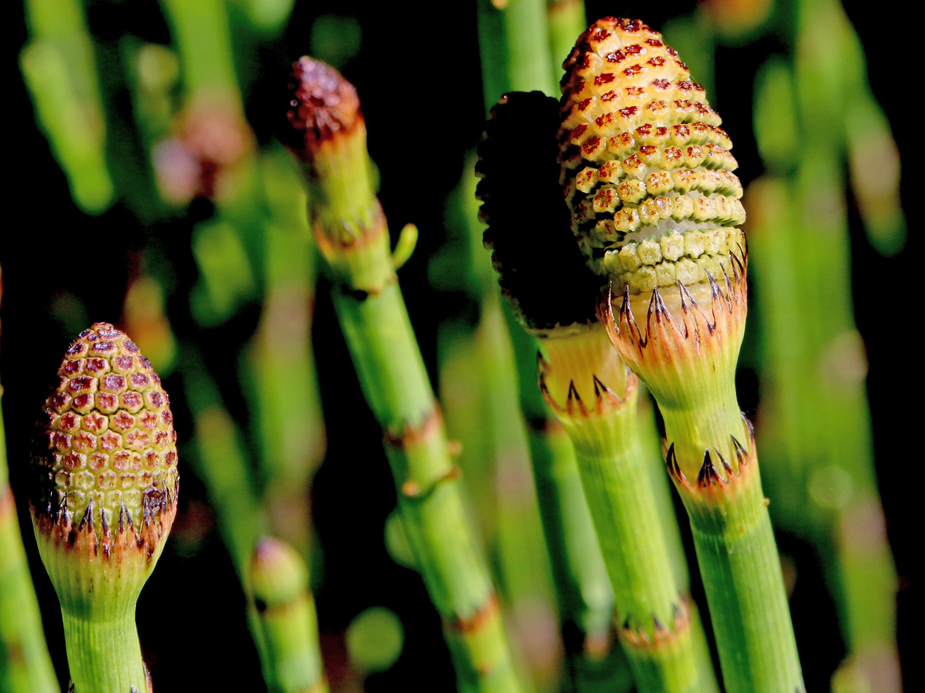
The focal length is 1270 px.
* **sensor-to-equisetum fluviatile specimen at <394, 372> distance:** 101mm
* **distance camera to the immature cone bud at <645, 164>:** 78mm
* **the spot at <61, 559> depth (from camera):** 84mm
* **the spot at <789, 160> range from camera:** 135mm
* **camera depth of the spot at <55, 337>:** 142mm
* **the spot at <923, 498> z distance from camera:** 145mm
